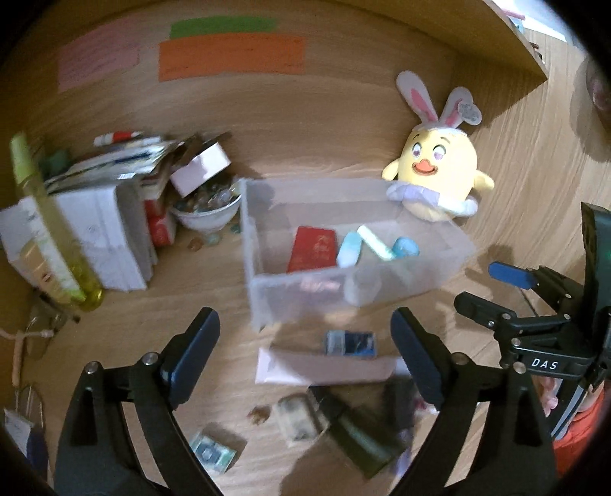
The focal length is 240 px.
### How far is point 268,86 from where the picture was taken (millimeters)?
274 millimeters

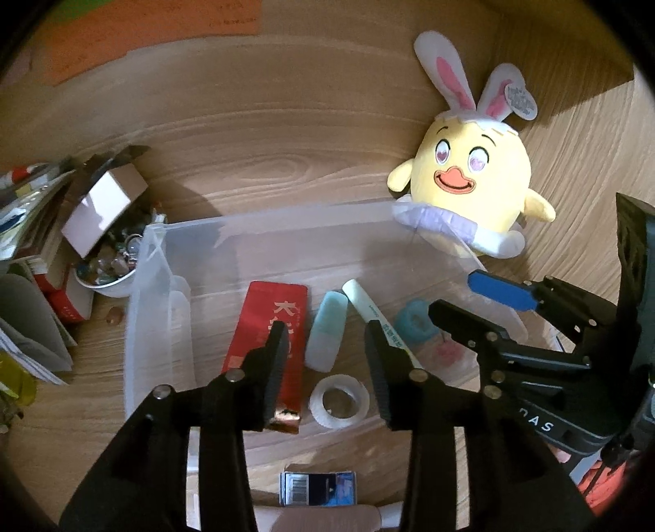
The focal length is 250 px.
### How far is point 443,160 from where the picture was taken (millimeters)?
235 millimeters

